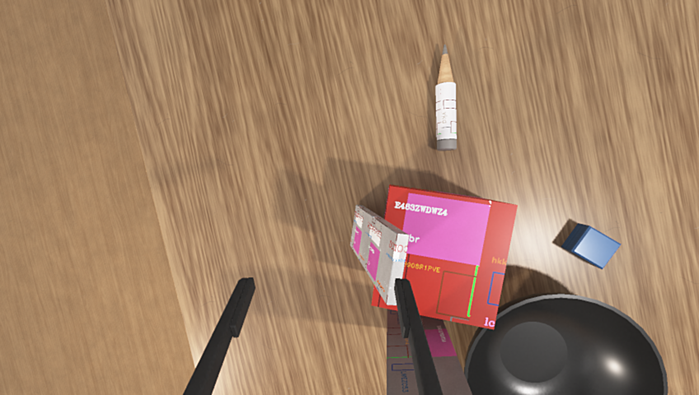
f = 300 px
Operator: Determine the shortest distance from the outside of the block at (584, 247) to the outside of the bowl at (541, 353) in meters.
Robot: 0.036
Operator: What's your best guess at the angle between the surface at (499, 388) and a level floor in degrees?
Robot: 36
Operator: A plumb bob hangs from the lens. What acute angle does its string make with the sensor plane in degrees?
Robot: 82
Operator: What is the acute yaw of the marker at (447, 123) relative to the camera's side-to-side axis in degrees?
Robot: 88
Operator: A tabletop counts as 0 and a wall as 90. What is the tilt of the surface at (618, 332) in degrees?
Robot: 61
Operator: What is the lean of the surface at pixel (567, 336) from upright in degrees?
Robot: 81
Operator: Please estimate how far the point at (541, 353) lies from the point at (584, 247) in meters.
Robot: 0.119
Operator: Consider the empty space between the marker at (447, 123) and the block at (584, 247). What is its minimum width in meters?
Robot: 0.141
